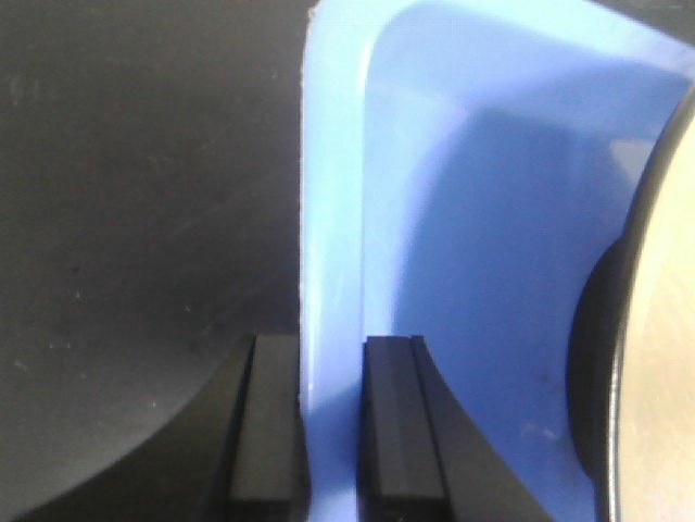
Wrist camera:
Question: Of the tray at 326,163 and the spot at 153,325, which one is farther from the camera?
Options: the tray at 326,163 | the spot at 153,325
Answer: the spot at 153,325

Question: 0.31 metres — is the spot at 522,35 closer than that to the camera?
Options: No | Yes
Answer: Yes

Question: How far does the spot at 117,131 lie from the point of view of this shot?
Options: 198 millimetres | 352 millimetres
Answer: 352 millimetres

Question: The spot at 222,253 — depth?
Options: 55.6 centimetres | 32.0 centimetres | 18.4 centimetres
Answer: 32.0 centimetres

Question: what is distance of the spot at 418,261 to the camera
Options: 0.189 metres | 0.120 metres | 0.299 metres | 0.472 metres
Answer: 0.189 metres

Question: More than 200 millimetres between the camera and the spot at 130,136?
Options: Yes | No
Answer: Yes

